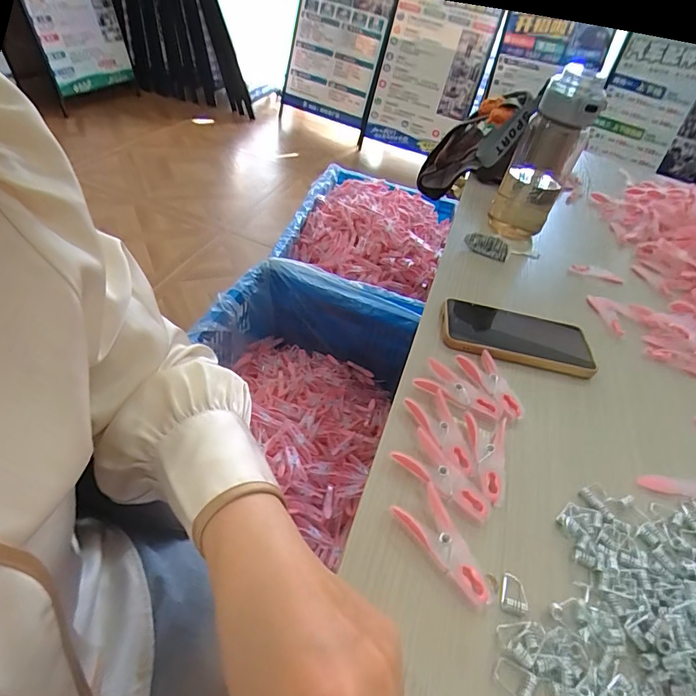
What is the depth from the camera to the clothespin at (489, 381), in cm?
41.8
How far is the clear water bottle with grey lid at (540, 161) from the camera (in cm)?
62.5
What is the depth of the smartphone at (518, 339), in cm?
48.1
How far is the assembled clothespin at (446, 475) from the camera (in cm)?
33.5
